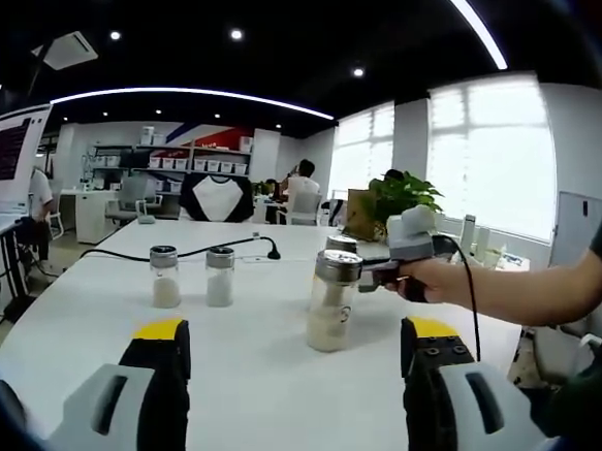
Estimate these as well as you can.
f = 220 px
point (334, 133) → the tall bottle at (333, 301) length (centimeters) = 461.5
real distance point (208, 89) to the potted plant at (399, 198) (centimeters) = 338.4
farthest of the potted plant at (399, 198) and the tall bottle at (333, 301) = potted plant
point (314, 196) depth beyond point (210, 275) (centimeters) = 246.9
